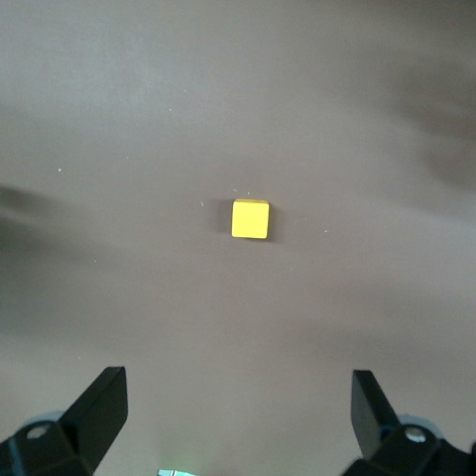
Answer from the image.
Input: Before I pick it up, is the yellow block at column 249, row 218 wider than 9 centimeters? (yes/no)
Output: no
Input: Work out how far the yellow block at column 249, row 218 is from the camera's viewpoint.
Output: 21.1 inches
